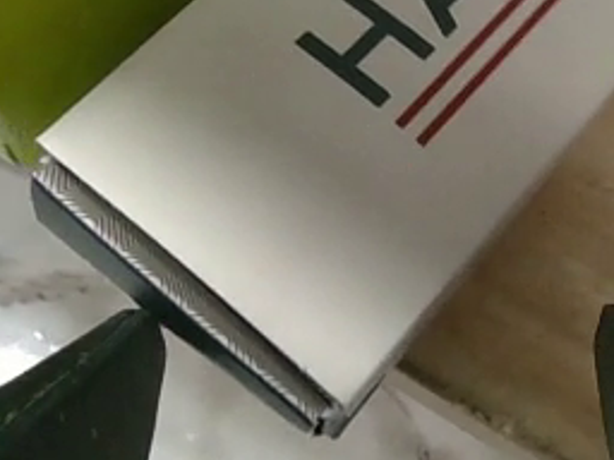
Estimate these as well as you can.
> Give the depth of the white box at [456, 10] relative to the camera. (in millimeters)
roughly 142 mm
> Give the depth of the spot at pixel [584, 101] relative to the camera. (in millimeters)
roughly 139 mm
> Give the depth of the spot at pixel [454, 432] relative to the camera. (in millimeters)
roughly 368 mm
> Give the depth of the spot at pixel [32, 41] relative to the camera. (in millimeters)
roughly 138 mm
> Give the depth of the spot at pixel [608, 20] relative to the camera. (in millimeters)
roughly 144 mm
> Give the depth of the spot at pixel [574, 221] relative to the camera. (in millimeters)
roughly 169 mm
